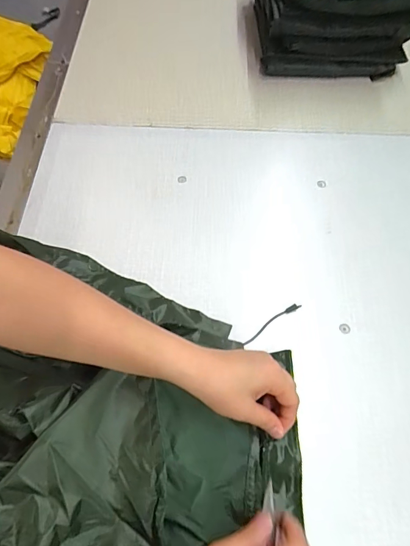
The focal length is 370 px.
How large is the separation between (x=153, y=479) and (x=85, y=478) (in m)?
0.066

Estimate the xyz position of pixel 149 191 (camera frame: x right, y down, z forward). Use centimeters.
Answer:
(-8.8, -12.8, 58.9)

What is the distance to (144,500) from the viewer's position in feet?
1.141

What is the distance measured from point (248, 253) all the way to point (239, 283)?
4.7 centimetres

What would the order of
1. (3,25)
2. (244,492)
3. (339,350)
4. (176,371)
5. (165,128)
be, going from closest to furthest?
(176,371), (244,492), (339,350), (165,128), (3,25)

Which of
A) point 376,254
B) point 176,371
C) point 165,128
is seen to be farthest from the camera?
point 165,128

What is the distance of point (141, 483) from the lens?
13.86 inches

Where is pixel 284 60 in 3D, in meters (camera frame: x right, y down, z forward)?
(0.143, -0.389, 0.718)

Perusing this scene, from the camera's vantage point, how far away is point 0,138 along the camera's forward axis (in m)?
1.123

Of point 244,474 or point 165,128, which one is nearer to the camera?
point 244,474

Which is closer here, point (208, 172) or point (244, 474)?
point (244, 474)

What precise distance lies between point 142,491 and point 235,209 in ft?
1.270

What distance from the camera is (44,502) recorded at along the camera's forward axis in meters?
0.325

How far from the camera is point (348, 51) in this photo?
0.714 metres

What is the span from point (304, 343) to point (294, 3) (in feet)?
1.786

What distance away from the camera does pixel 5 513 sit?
1.050 feet

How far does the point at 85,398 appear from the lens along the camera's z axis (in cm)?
36.1

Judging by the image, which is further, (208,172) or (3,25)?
(3,25)

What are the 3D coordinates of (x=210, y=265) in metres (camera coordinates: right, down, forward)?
(0.006, -0.009, 0.521)

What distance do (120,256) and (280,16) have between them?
19.19 inches

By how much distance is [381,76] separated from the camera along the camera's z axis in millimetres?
742

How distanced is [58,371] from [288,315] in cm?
29.3

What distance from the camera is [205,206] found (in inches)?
22.33
